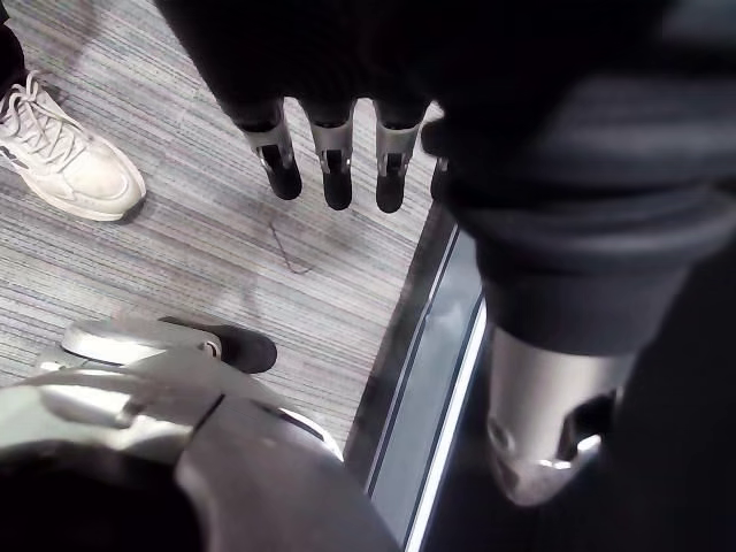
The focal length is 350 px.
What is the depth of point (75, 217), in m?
0.476
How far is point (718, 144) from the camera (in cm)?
5.1
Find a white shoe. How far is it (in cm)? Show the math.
Position in the image: (64, 161)
Edges: (32, 190), (89, 130)
Size in pixels = √((89 - 32)² + (190 - 130)²) = 83 px
Physical size ≈ 10.5 cm
Depth = focal length × physical size / size in pixels = 350 × 10.5 / 83 = 44.3 cm
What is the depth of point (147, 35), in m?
0.521
